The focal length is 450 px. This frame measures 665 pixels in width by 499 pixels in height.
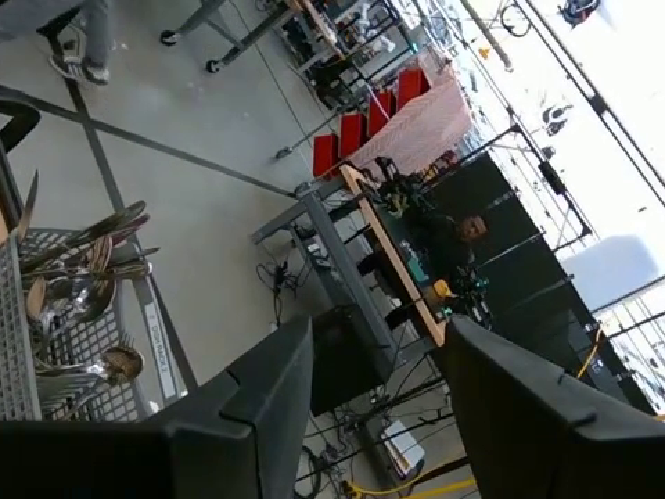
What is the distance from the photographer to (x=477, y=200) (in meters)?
3.306

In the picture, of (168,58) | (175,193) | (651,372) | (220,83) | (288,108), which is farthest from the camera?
(288,108)

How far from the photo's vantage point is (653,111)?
10.520ft

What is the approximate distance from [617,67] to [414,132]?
5.247ft

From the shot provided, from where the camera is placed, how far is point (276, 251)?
320.7 cm

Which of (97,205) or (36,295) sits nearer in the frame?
(36,295)

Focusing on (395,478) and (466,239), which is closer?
(395,478)

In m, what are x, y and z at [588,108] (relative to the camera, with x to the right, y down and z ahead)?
(1.842, -1.011, 3.171)

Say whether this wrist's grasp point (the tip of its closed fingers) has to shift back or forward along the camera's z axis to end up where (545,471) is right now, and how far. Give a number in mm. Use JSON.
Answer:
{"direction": "back", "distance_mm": 46}

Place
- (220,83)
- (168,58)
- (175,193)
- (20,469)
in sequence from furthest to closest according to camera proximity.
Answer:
(220,83) > (168,58) > (175,193) > (20,469)

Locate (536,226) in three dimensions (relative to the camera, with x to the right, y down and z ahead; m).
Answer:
(1.450, -0.161, 3.138)

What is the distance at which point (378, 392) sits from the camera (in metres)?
2.887

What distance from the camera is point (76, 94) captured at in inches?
89.72

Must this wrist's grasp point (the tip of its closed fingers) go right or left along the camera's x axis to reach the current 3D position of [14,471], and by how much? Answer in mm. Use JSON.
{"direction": "left", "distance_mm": 37}

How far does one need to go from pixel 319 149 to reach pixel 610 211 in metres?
2.452

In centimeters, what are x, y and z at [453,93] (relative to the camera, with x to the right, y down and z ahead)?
(102.9, -131.9, 376.6)

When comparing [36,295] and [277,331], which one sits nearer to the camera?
[277,331]

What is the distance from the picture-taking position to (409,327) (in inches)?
107.70

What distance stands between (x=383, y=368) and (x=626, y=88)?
283.6cm

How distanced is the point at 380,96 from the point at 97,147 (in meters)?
2.574

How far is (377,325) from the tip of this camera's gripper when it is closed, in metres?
2.512

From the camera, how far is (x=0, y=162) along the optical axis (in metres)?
0.639

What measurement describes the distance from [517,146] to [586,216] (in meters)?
0.688

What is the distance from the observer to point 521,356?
0.263 ft

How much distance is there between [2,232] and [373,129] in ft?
11.895

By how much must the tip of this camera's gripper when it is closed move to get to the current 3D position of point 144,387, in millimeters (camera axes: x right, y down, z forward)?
(-203, 121, 345)

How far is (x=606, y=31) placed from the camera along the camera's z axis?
3.447m
